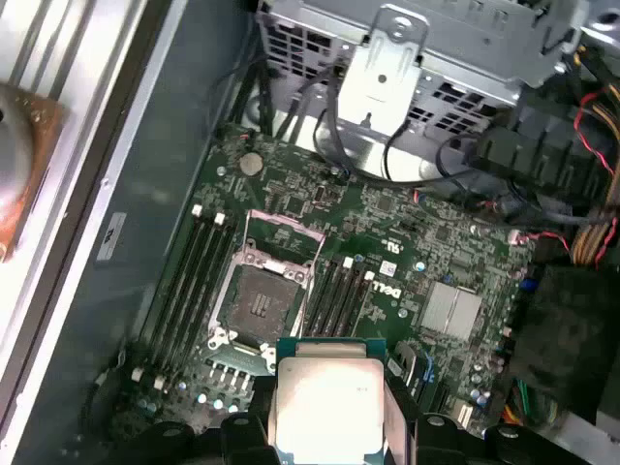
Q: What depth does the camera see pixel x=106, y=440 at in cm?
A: About 33.4 cm.
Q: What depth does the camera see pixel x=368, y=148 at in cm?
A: About 36.0 cm.
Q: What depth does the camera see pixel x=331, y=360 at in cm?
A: About 15.2 cm.
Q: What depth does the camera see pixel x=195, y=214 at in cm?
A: About 34.2 cm.
